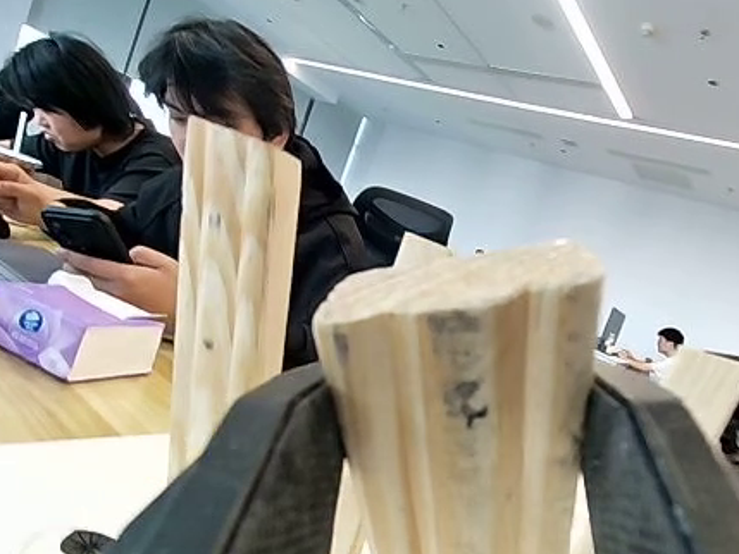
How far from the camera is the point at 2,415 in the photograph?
1.446ft

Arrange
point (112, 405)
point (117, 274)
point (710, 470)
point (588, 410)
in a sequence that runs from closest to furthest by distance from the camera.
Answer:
1. point (710, 470)
2. point (588, 410)
3. point (112, 405)
4. point (117, 274)

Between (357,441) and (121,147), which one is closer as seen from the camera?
(357,441)

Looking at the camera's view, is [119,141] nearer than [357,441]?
No

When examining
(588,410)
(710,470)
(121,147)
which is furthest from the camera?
(121,147)

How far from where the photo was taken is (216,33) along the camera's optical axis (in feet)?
2.944

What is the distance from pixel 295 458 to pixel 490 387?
3.0 cm

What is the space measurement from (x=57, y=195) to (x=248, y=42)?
46.9 cm

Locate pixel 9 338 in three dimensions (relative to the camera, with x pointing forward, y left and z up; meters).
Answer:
(0.553, 0.339, -0.061)

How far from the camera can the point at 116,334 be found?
562mm

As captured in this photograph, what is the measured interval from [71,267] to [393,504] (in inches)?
28.92

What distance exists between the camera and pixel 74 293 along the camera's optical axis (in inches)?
23.36

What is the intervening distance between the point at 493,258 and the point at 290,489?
0.152 feet

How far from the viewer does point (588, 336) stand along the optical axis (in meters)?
0.074

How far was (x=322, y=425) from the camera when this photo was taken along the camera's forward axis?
0.270 ft

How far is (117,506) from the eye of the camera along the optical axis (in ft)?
1.146

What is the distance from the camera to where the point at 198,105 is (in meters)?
0.890

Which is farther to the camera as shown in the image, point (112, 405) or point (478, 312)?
point (112, 405)

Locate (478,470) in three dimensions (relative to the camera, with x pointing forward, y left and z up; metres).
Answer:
(0.082, -0.018, -0.032)

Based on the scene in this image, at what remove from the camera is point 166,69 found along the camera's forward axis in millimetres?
895

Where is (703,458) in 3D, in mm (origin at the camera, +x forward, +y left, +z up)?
(57, -40, -22)

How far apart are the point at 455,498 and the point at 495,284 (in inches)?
1.49

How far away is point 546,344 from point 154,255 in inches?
29.08
